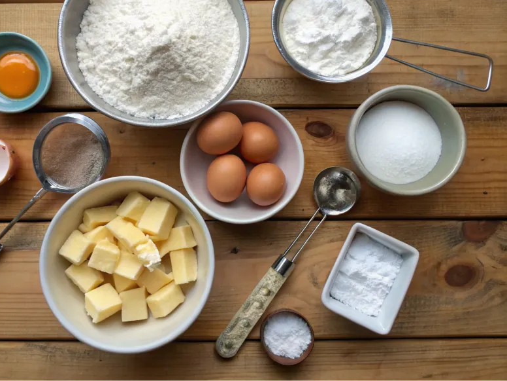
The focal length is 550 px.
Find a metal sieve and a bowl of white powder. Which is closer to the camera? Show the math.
Metal sieve: pixel (379, 15), depth ≈ 69.4 cm
Bowl of white powder: pixel (153, 36), depth ≈ 61.9 cm
Depths: 61.9 < 69.4
Answer: bowl of white powder
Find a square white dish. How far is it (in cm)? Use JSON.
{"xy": [395, 289], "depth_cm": 68.4}
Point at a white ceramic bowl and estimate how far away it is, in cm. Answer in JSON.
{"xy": [75, 299], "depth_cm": 66.4}
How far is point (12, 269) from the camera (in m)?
0.718
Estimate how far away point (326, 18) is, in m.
0.685
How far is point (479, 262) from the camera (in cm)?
73.6
